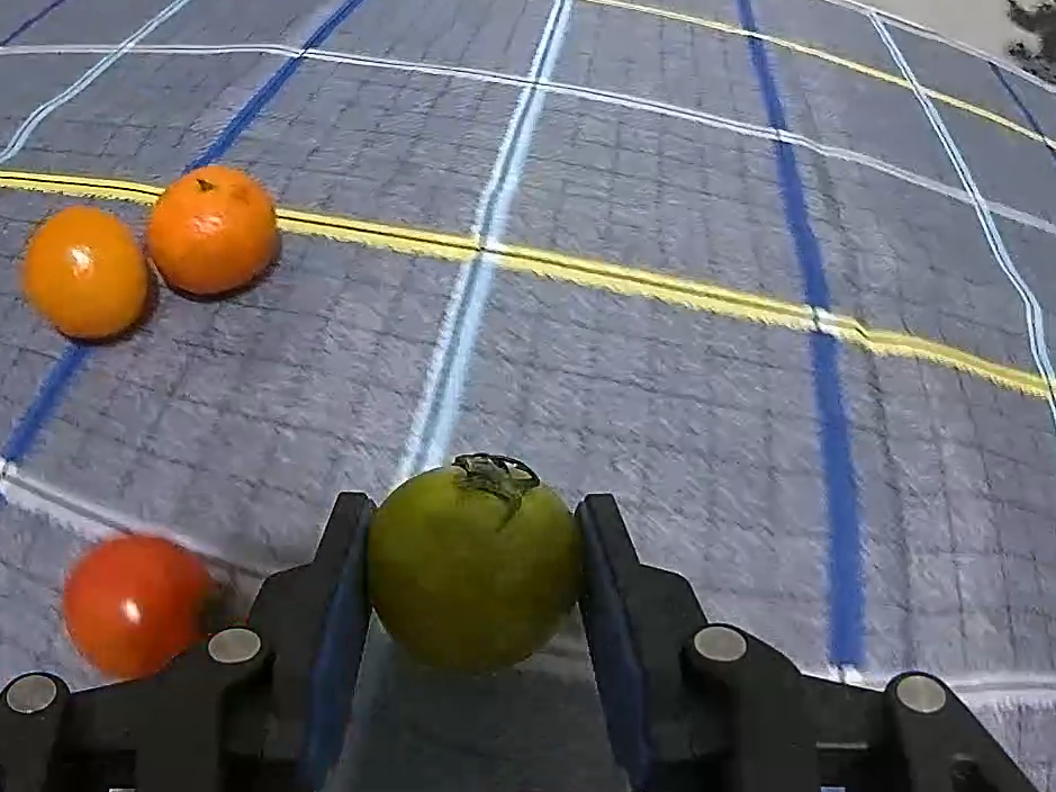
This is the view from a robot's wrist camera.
Prompt: Compared to 5 cm, is the green tomato located at 475,558 wider?
Response: nope

Prompt: Distance of the red tomato located at 137,594 from the lens?
Response: The camera is 10.7 cm from the red tomato located at 137,594.

